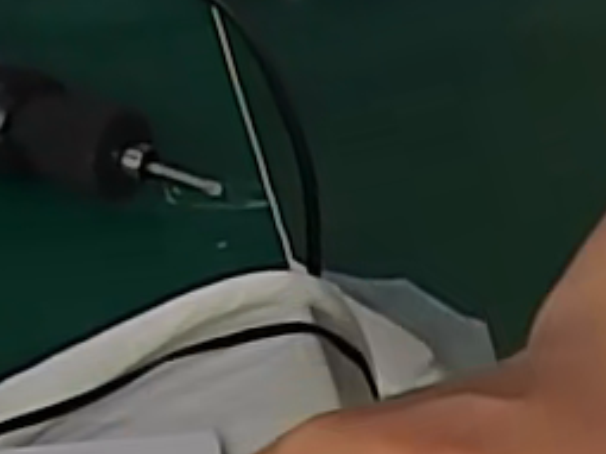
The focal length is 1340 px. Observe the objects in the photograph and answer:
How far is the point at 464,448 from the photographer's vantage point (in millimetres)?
196

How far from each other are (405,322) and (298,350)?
537 millimetres

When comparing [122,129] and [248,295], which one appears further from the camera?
[122,129]

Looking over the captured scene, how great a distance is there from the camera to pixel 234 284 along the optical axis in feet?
1.314

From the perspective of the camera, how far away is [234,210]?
44.9 centimetres

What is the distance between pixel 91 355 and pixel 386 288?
53.5cm

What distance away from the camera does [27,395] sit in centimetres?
37.0

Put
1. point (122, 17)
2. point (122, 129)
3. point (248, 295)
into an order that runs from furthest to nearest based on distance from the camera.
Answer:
1. point (122, 17)
2. point (122, 129)
3. point (248, 295)

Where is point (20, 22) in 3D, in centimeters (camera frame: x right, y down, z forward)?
(-12.6, -9.1, 60.1)

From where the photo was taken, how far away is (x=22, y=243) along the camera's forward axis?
1.455 feet

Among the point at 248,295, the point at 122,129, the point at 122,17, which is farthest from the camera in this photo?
the point at 122,17

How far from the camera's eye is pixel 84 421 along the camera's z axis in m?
0.371

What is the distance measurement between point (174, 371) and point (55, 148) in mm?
103

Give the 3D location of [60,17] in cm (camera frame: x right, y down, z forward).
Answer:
(-10.7, -9.2, 59.6)

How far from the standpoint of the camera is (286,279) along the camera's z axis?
40.7cm

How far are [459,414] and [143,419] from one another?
0.185 m

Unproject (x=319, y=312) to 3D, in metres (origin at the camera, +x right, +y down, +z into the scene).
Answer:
(0.005, 0.026, 0.412)

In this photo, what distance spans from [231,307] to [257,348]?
0.017 meters

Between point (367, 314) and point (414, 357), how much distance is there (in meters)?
0.047

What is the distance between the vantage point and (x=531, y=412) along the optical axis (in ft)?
0.683

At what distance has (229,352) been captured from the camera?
38.7 cm
